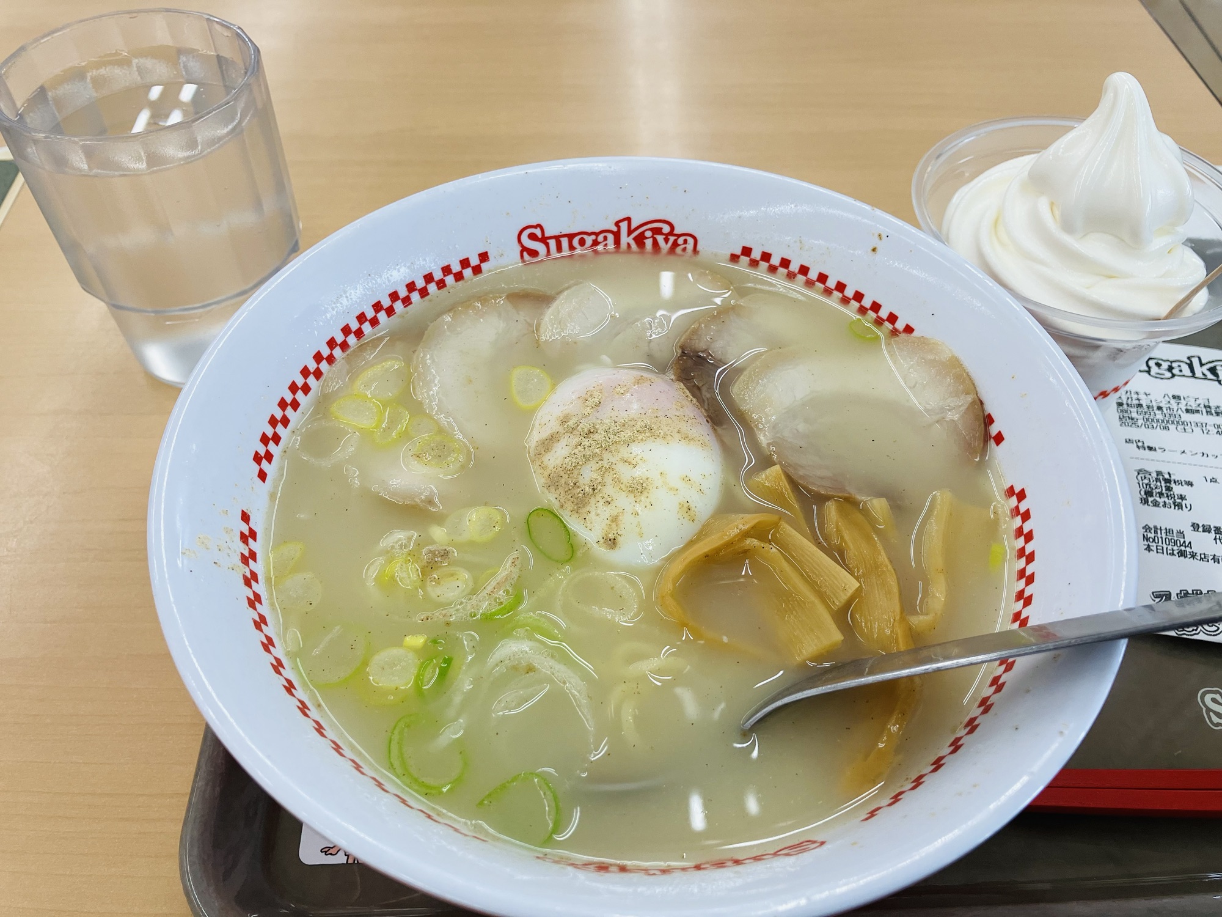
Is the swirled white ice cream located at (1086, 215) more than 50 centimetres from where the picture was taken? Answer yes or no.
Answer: No.
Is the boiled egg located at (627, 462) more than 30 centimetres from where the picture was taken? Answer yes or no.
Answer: No.
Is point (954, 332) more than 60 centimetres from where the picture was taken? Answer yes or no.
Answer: No.
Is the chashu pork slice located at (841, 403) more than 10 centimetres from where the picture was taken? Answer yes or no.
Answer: Yes.
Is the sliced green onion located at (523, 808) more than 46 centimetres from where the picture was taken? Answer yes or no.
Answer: No.
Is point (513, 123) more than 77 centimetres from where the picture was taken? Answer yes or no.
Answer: No.
